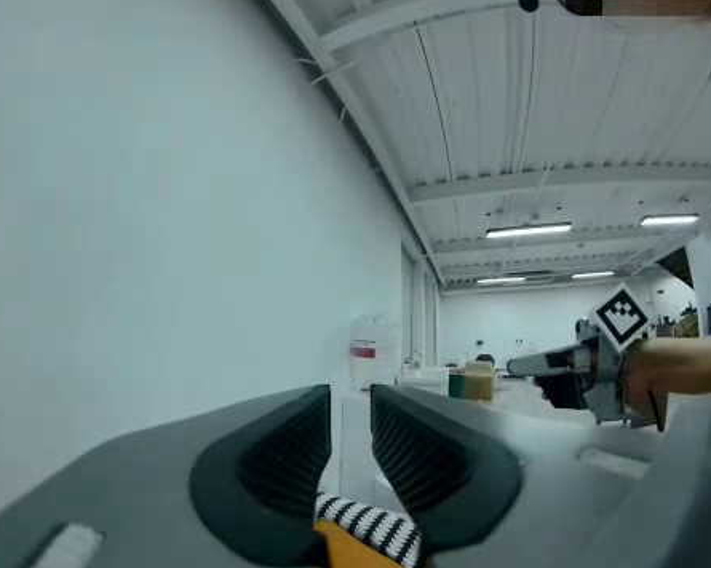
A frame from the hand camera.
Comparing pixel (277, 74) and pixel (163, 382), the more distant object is pixel (277, 74).
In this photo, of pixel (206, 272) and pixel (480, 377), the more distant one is pixel (480, 377).
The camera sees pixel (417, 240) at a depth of 4.13 meters.
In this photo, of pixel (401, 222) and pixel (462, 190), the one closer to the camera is pixel (462, 190).
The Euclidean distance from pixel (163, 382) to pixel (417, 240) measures 4.08 meters.
